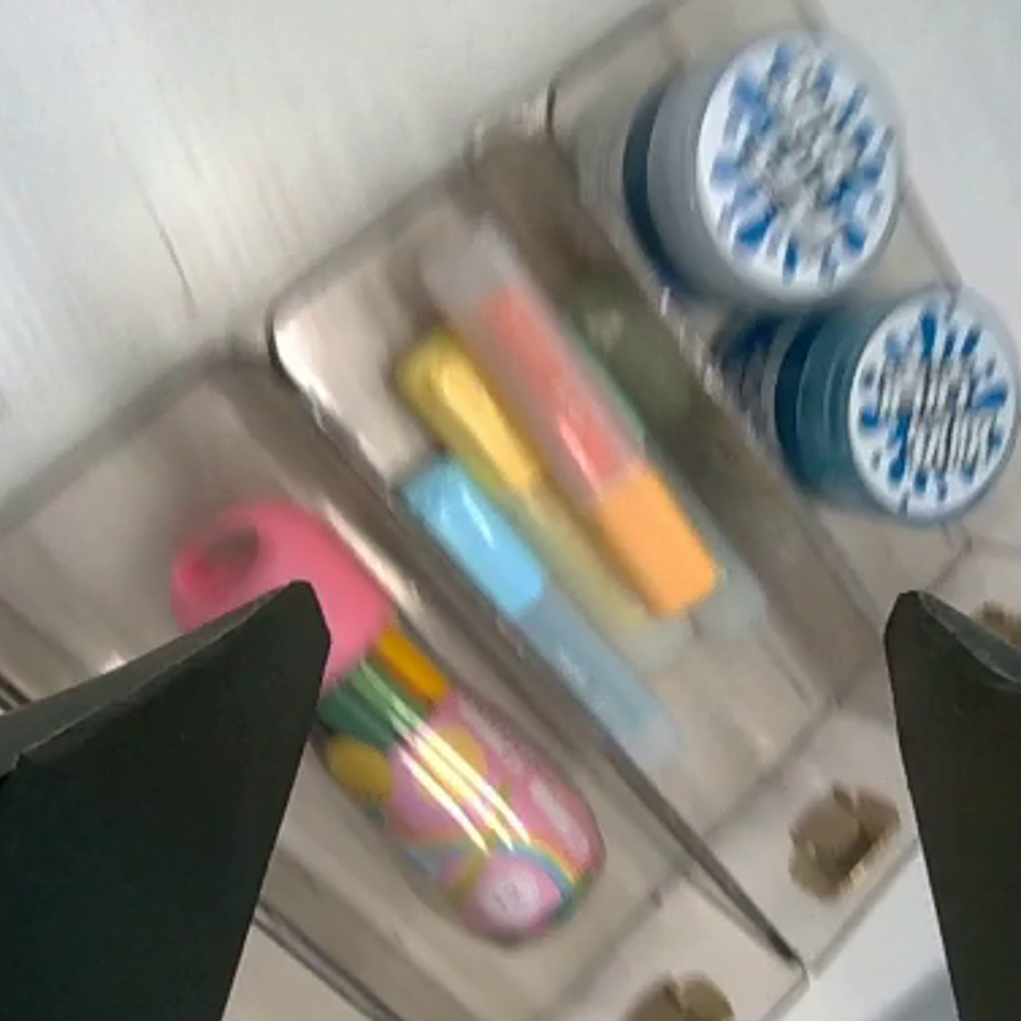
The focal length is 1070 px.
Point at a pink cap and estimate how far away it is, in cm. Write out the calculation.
Position in the image: (264, 548)
Edges: (186, 544), (386, 627)
Size in the image = sqrt((386 - 186)^2 + (627 - 544)^2) = 217 px
Physical size: about 5.0 cm
Distance from the camera = focal length * physical size / size in the image = 1070 * 5.0 / 217 = 24.7 cm
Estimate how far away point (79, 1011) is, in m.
0.087
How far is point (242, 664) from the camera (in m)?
0.120
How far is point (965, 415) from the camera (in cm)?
28.8
